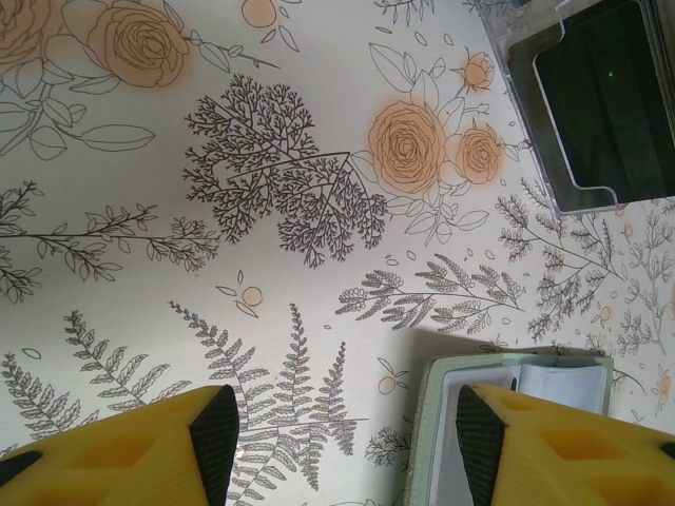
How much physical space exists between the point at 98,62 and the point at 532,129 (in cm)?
19.0

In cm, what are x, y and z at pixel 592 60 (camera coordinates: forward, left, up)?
(18.5, -11.4, 8.8)

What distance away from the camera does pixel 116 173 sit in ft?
0.423

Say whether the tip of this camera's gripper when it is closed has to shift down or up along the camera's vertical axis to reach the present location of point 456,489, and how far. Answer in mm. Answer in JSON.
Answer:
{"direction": "down", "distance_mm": 73}

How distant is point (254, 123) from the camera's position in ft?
0.484

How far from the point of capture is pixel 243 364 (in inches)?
5.94

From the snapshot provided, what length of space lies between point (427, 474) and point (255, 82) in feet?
0.554

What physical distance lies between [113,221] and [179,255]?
0.074 feet

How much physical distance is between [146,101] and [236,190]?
0.040m

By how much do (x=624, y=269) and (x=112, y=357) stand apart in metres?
0.283

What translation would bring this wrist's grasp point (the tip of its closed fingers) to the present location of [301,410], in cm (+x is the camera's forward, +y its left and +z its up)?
(6.9, 1.8, -2.8)

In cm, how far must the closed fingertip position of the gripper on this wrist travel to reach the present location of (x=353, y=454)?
9.6

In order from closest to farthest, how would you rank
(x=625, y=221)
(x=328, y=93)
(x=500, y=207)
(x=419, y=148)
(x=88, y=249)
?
(x=88, y=249) < (x=328, y=93) < (x=419, y=148) < (x=500, y=207) < (x=625, y=221)

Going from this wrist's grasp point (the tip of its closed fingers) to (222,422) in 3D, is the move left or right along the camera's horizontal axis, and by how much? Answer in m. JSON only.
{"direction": "left", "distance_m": 0.026}

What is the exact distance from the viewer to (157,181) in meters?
0.134

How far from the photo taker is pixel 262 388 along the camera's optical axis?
0.507 ft

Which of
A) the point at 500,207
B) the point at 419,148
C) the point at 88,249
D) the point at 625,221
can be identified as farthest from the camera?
the point at 625,221

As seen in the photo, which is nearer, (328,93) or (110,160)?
(110,160)

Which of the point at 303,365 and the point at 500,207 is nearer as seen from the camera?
the point at 303,365

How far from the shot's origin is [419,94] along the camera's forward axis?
17.9 cm

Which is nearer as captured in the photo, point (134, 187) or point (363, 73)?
point (134, 187)

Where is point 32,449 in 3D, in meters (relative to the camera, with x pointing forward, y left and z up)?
(0.064, 0.049, -0.031)

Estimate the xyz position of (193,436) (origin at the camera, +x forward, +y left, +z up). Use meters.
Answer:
(0.069, 0.025, -0.031)

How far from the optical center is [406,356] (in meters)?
0.184

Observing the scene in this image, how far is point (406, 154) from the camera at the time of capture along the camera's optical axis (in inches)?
6.99

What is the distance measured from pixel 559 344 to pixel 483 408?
183 millimetres

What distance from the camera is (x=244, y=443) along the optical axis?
15.3cm
